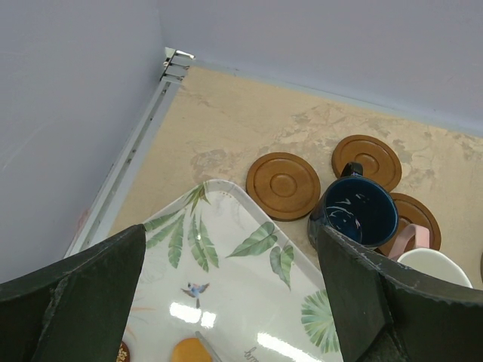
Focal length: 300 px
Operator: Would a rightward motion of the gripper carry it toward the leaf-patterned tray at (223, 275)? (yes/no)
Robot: No.
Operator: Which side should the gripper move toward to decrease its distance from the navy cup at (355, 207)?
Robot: right
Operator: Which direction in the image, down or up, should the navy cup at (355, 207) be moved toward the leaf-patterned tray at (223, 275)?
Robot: down
